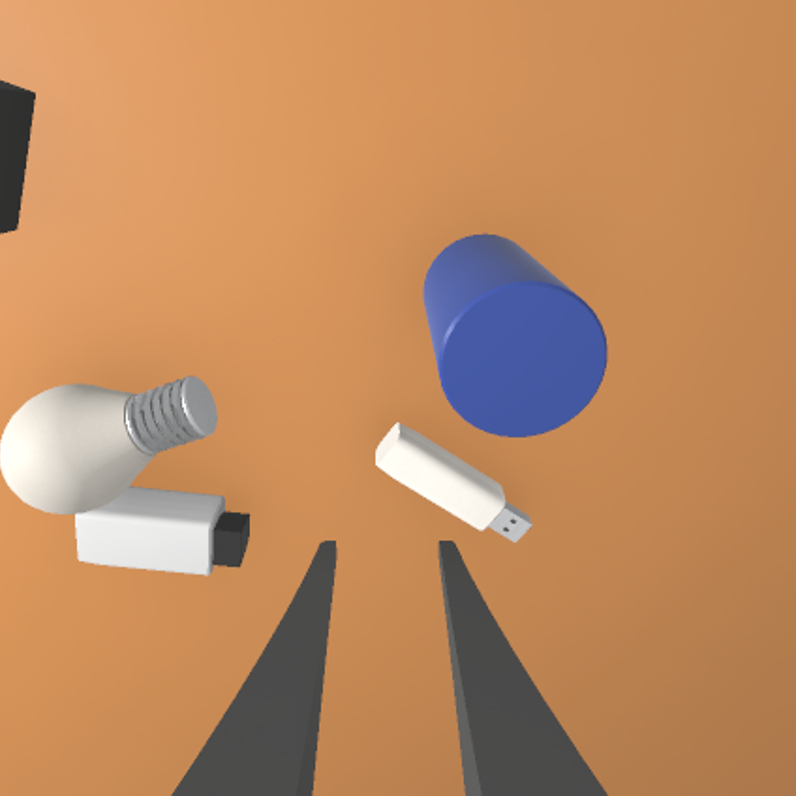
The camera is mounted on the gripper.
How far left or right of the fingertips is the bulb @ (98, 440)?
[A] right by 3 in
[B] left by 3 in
[B] left by 3 in
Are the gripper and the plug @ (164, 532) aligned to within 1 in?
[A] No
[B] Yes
[A] No
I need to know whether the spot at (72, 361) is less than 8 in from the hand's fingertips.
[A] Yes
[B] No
[A] Yes
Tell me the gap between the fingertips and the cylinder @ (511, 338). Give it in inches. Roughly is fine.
2 in.
